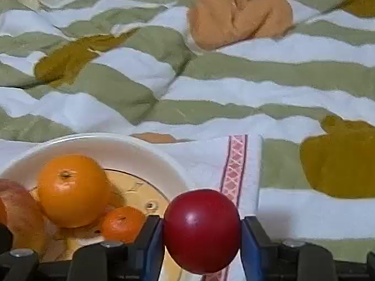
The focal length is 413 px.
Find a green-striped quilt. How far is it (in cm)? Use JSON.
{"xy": [194, 54], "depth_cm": 79.5}
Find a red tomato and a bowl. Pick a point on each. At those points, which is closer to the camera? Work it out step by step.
Red tomato: pixel (203, 230), depth ~ 13.4 cm
Bowl: pixel (171, 175), depth ~ 32.2 cm
Comparison: 13.4 < 32.2
Answer: red tomato
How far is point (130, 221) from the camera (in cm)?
28.6
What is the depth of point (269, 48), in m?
0.79
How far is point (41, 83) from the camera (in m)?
0.77
